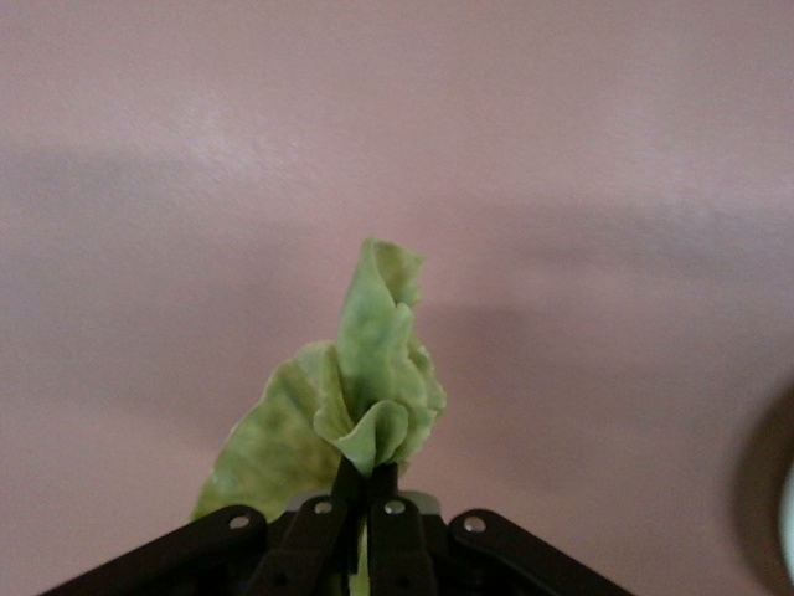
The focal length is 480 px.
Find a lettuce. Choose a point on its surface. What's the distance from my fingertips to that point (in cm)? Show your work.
Where the fingertips would meet: at (370, 485), depth ≈ 16.4 cm
Lettuce: at (366, 373), depth ≈ 14.4 cm
Ahead = object depth − fingertip depth = 14.4 − 16.4 = -2.0 cm
Right of the fingertips ≈ 0.0 cm
Down from the fingertips ≈ -4.2 cm
Straight-line distance = √(ahead² + right² + down²) = √((-2.0)² + 0.0² + (-4.2)²) = 4.7 cm
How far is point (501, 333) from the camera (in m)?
0.267
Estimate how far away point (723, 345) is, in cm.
26.2
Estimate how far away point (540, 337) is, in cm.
26.7
